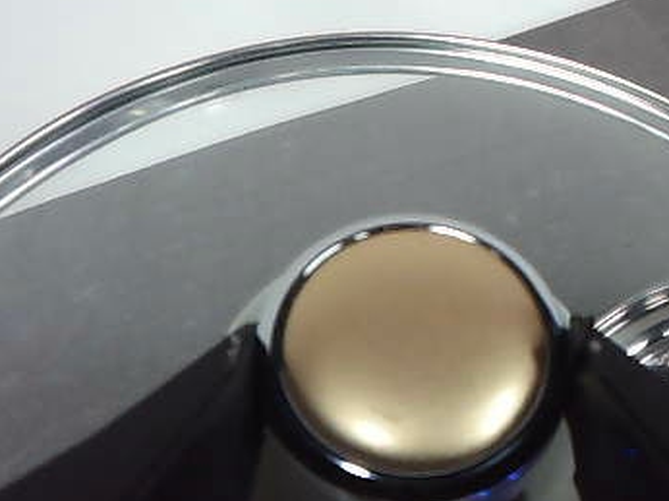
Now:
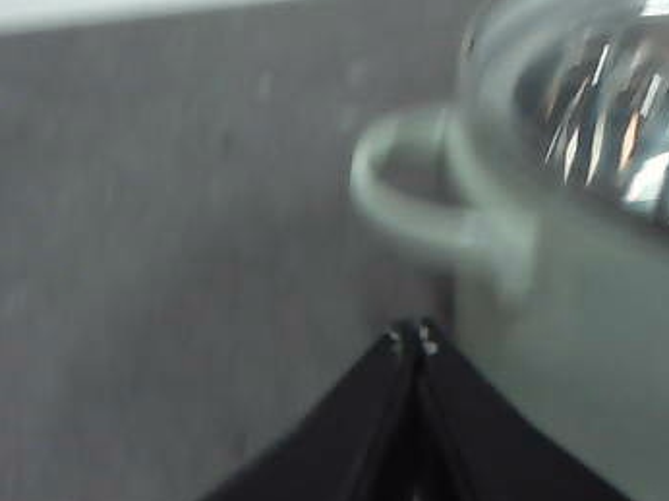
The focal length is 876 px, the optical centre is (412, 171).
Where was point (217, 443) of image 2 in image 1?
out of view
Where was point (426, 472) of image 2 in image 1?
on the gripper
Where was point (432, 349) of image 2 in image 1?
on the gripper
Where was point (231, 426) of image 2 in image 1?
out of view
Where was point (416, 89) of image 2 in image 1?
hidden
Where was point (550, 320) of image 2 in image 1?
out of view
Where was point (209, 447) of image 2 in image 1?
out of view
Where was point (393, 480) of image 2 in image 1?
on the gripper
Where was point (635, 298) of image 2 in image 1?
out of view
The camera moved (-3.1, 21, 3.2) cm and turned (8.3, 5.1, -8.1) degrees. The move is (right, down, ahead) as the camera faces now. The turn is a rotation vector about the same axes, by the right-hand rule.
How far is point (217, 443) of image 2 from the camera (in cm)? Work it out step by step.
In image 1: out of view, so can't triangulate
Depth by eye ≈ 32.5 cm
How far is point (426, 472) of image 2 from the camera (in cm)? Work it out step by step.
In image 1: it moves with the camera, so can't triangulate
Depth by eye ≈ 10.8 cm
